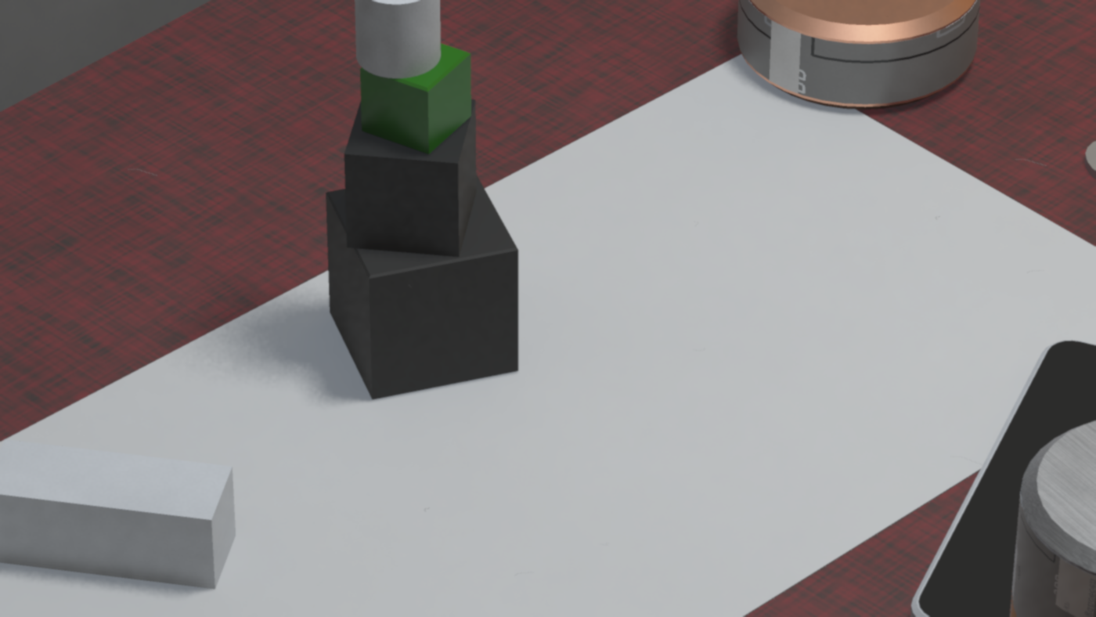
camera-to-cube at column 419, row 102 distance:
1.36 m.
camera-to-block at column 427, row 305 distance:
1.40 m.
camera-to-spot at column 61, row 561 distance:
1.34 m.
camera-to-spot at column 967, row 131 distance:
1.54 m.
camera-to-spot at column 439, row 376 distance:
1.41 m.
camera-to-spot at column 881, row 87 distance:
1.54 m.
